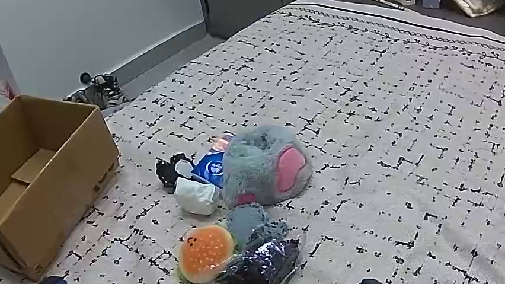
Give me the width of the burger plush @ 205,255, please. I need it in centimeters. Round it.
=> 6 centimeters or so.
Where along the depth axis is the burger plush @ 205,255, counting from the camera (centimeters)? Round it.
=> Close to 41 centimeters.
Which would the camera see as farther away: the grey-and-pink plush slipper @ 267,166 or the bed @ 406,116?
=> I'd go with the bed.
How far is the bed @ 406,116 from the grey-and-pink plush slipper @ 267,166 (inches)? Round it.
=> Roughly 9 inches.
